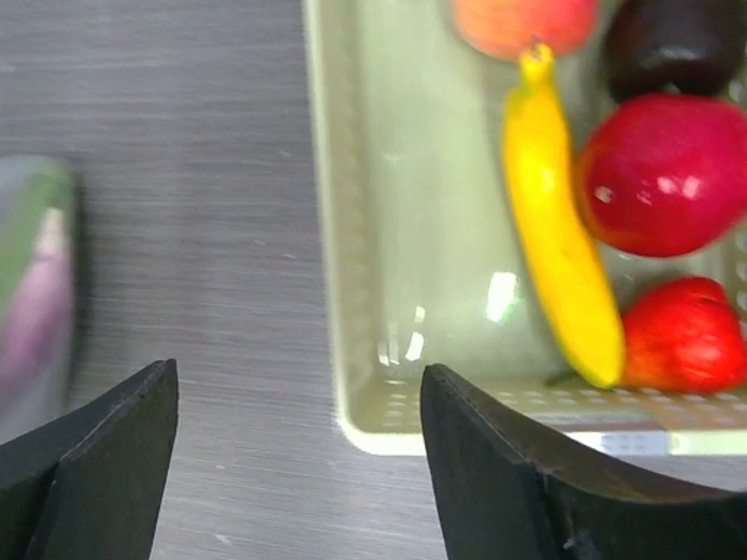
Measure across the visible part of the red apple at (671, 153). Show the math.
True size ≈ 7.4 cm
Opposite edges: (671, 94), (671, 256)
Size in pixels = 256 - 94 = 162 px
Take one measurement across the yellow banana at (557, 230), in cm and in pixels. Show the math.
True size ≈ 15.4 cm
Opposite edges: (520, 84), (597, 386)
Size in pixels = √((597 - 520)² + (386 - 84)²) = 312 px
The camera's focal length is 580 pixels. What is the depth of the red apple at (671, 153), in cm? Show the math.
Depth = focal length × true size / size in pixels = 580 × 7.4 / 162 = 26.5 cm
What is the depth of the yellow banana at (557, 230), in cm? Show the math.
Depth = focal length × true size / size in pixels = 580 × 15.4 / 312 = 28.6 cm
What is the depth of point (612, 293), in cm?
32.0
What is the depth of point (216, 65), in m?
0.37
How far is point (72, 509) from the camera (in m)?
0.08
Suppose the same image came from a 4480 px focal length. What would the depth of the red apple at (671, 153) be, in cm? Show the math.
Depth = focal length × true size / size in pixels = 4480 × 7.4 / 162 = 204.6 cm
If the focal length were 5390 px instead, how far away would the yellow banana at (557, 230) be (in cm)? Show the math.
Depth = focal length × true size / size in pixels = 5390 × 15.4 / 312 = 266.0 cm
